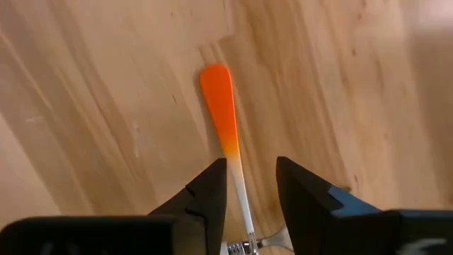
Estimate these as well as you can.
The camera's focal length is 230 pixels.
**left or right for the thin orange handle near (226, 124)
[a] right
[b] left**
[b] left

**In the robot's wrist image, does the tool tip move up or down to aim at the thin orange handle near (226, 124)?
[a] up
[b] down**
[a] up

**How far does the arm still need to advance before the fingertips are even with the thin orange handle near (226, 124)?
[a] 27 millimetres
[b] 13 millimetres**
[a] 27 millimetres

